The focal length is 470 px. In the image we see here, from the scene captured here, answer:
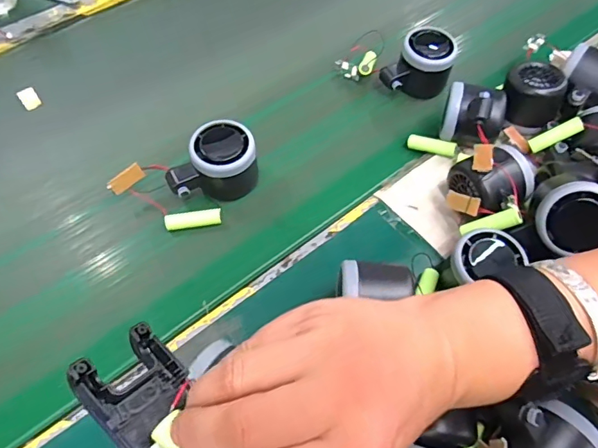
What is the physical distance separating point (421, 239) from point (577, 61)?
244 millimetres

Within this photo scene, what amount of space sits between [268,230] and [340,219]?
68 millimetres

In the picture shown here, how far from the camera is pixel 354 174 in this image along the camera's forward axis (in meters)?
0.484

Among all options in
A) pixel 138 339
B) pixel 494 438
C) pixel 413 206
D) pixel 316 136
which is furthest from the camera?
pixel 316 136

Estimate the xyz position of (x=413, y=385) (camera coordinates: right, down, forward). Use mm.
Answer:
(45, 64, 183)

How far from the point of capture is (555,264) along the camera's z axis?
23.0 cm

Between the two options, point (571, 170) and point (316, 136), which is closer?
point (571, 170)

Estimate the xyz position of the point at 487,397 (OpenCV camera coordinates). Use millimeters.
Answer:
(84, 78, 206)

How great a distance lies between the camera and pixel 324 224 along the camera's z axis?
44.3cm

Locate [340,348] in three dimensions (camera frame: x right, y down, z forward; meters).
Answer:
(0.016, 0.046, 0.175)

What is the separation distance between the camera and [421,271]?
0.400 m

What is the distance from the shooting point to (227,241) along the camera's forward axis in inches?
17.29

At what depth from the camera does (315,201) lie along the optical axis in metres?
0.466

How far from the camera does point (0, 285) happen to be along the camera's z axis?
44.4 cm

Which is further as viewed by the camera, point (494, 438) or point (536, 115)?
point (536, 115)

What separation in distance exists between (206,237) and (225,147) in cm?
8.4

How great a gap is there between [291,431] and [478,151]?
12.22 inches

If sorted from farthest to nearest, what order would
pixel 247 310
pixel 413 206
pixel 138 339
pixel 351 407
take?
pixel 413 206 > pixel 247 310 > pixel 138 339 > pixel 351 407

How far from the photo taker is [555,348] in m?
0.196

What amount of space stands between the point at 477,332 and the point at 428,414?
4.4cm

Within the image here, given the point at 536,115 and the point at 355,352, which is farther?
the point at 536,115

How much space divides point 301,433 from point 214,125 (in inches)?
13.19

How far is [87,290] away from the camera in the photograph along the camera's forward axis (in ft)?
1.419
